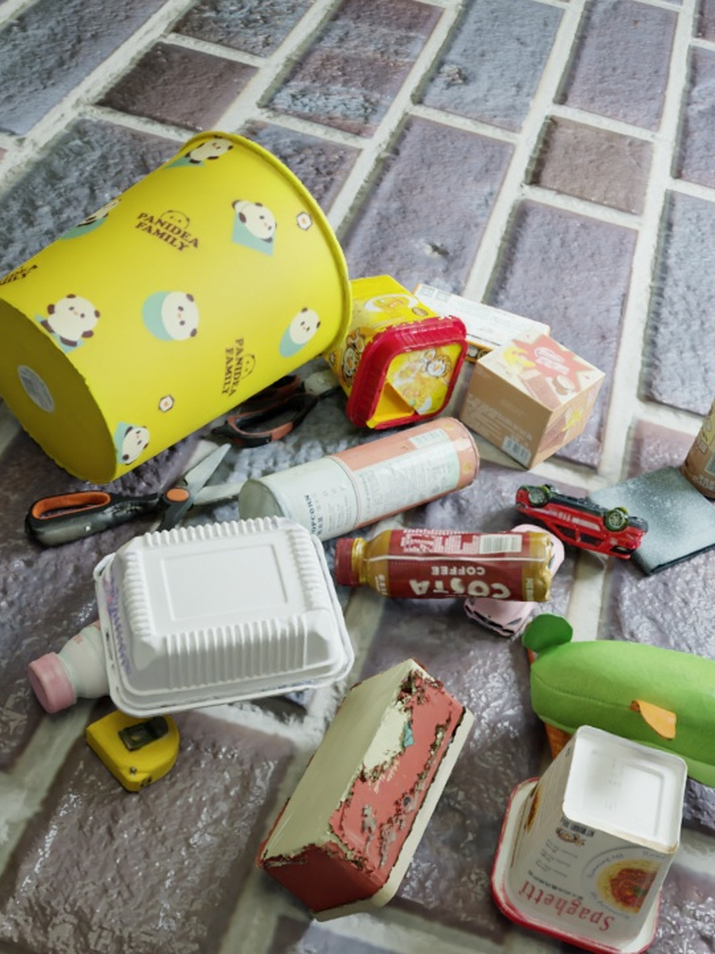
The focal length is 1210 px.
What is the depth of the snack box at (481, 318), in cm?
128.4
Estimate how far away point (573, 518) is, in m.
1.062
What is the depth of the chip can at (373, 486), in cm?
104.7
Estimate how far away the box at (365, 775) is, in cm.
82.3
